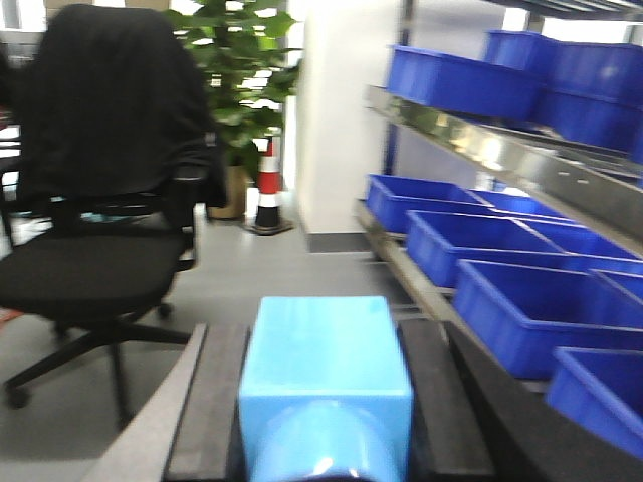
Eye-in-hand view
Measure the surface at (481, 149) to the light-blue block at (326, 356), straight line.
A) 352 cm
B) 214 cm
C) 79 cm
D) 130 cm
D)
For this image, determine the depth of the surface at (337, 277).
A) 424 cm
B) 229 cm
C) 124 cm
B)
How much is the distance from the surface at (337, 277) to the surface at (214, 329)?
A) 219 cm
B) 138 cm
A)
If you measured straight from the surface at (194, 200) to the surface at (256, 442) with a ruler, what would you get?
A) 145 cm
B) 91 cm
A)
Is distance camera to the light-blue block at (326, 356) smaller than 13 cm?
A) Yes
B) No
A)
